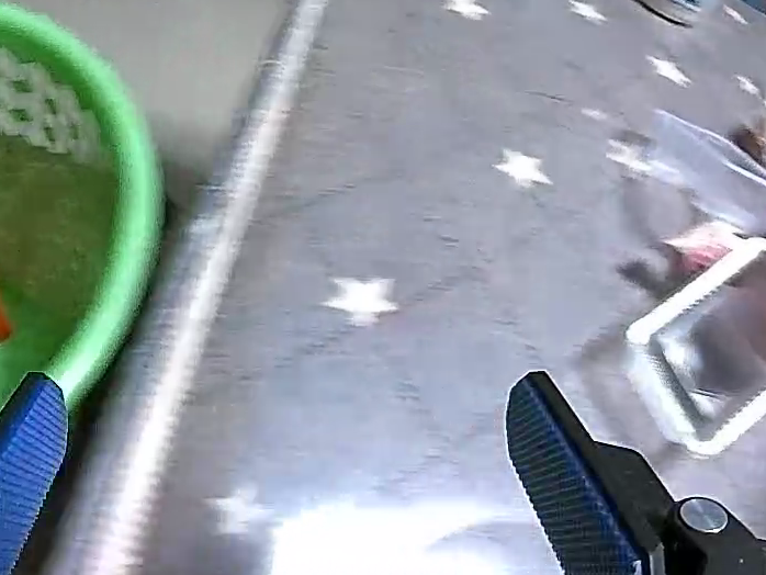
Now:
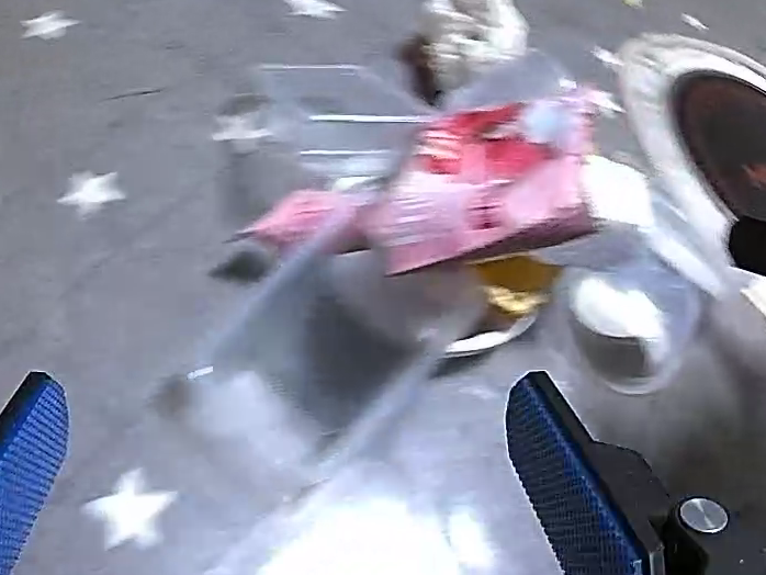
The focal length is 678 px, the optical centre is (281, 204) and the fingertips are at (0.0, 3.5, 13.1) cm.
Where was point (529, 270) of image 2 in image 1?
out of view
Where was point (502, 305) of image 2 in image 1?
out of view
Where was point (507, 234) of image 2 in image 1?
out of view
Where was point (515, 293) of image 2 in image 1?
out of view
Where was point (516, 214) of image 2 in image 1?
out of view
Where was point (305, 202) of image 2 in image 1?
[711, 232]
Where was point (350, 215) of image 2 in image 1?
[756, 253]
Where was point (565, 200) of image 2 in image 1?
out of view
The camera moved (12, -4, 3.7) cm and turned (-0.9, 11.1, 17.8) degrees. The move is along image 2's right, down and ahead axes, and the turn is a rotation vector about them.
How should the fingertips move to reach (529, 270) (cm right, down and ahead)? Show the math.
In image 1: out of view, so can't triangulate
Depth by eye ≈ 24.3 cm
Right of the camera ≈ 9.4 cm
Down from the camera ≈ 2.5 cm
Offset = (right, down, depth) - fingertips = (9.4, 2.5, 24.3) - (0.0, 3.5, 13.1) = (9.4, -1.0, 11.2) cm
Is that point where the fingertips would close? no
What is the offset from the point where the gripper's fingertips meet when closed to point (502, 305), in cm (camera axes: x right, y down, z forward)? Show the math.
In image 1: out of view, so can't triangulate
Depth by eye ≈ 23.7 cm
Right of the camera ≈ 8.1 cm
Down from the camera ≈ 3.7 cm
Offset = (right, down, depth) - fingertips = (8.1, 3.7, 23.7) - (0.0, 3.5, 13.1) = (8.1, 0.2, 10.6) cm
Is that point where the fingertips would close? no
